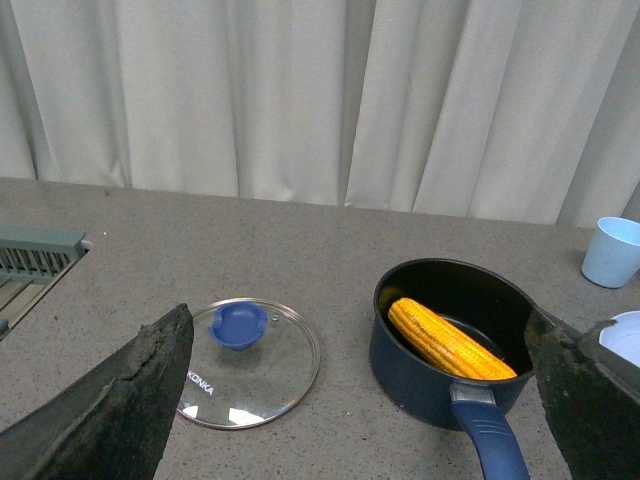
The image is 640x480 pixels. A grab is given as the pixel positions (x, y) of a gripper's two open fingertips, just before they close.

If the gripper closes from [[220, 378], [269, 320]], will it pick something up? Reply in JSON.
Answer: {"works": true}

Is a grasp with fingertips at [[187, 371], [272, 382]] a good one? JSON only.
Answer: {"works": false, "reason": "slips"}

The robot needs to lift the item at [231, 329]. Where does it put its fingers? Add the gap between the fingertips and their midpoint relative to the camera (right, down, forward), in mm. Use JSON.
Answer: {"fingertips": [[201, 347], [277, 339]], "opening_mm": 79, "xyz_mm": [-83, 101, 416]}

